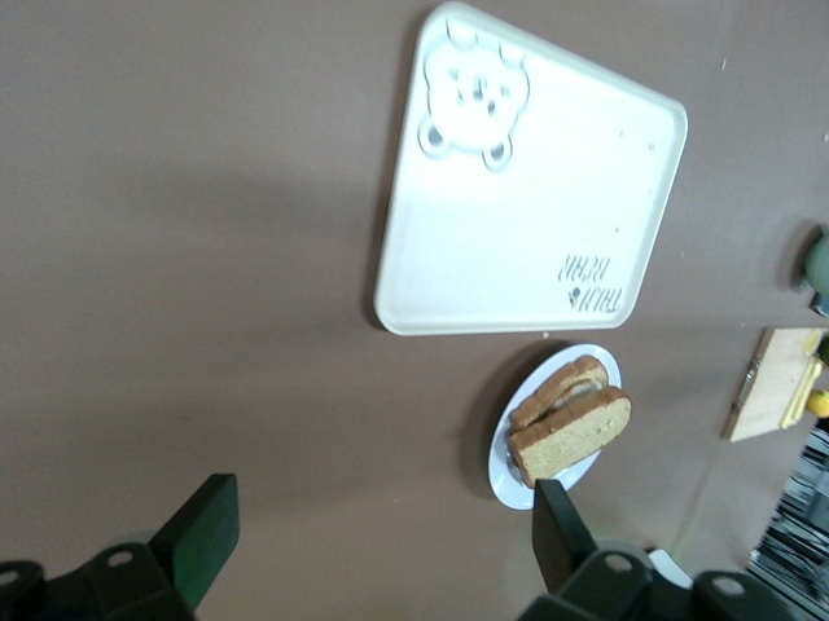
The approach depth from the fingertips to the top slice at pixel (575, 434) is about 37.2 centimetres.
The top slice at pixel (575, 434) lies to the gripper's right.
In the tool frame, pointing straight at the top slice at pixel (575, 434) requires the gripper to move down.
